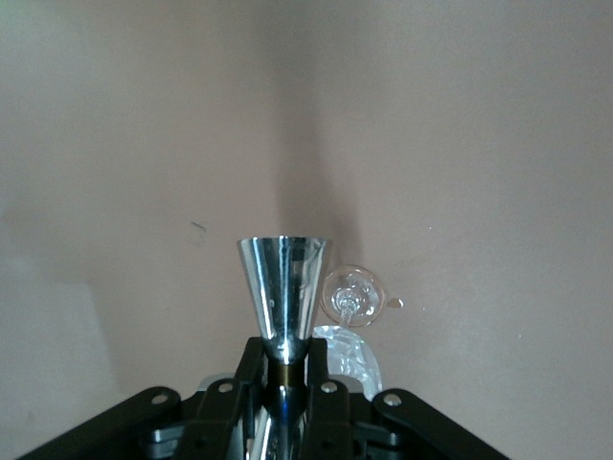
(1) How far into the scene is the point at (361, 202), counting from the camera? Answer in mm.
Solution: Approximately 362 mm
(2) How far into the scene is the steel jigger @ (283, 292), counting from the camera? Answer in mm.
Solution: Approximately 140 mm
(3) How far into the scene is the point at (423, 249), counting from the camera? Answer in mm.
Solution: Approximately 360 mm
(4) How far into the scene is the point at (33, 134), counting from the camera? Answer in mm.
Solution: Approximately 430 mm
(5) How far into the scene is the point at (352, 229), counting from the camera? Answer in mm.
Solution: Approximately 371 mm
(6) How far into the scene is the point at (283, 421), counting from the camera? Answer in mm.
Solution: Approximately 138 mm
